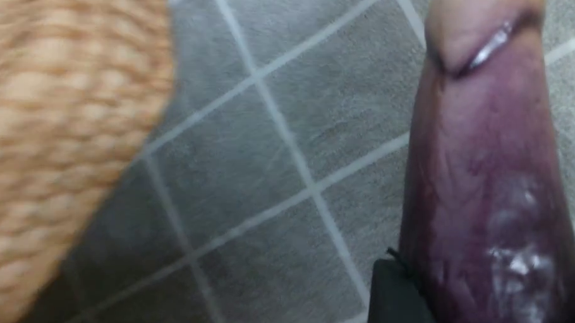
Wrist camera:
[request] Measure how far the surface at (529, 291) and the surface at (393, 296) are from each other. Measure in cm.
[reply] 2.2
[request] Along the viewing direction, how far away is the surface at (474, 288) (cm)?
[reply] 9.4
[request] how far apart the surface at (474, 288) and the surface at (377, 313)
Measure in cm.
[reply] 1.6
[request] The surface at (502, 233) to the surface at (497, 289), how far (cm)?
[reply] 0.9
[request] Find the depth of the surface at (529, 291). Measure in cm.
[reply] 9.3
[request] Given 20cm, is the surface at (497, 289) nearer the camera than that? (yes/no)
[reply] yes
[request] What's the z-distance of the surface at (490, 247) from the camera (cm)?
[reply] 9.5
